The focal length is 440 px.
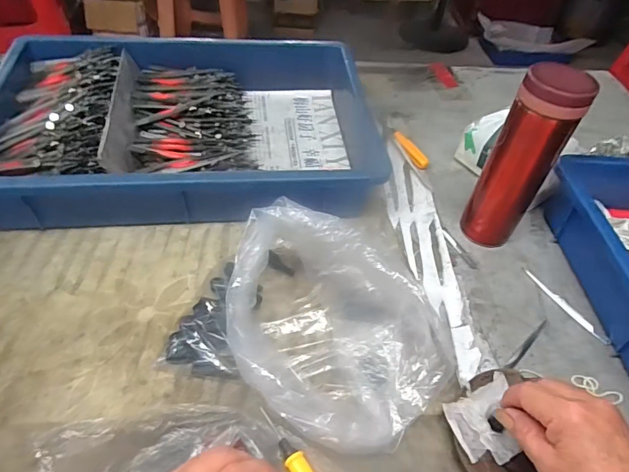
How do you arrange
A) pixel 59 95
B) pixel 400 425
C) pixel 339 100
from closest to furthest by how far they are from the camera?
pixel 400 425
pixel 59 95
pixel 339 100

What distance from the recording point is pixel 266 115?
0.625m

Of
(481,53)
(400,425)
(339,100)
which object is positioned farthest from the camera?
(481,53)

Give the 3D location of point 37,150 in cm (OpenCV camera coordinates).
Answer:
(-26.8, -8.2, 42.7)

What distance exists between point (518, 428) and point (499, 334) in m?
0.124

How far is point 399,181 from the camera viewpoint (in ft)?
1.823

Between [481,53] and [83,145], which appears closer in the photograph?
[83,145]

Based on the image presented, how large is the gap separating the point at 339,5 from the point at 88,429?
2.519 metres

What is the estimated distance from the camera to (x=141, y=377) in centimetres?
36.0

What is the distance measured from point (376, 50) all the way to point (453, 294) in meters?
2.180

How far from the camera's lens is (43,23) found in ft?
5.463

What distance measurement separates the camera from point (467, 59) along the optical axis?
2329mm

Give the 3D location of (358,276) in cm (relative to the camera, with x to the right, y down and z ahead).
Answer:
(4.0, 3.7, 39.1)

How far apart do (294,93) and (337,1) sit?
2.021 metres

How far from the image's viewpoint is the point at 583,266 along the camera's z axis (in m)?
0.460

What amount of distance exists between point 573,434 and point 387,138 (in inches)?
17.55

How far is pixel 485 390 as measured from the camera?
1.191ft

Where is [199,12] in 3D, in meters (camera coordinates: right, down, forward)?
(-0.514, -0.995, 2.027)

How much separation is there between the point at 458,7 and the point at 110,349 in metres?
2.567

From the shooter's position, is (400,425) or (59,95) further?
(59,95)

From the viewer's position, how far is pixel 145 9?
185.2 centimetres

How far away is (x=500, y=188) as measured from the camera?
1.514ft

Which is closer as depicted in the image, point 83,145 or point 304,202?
point 83,145
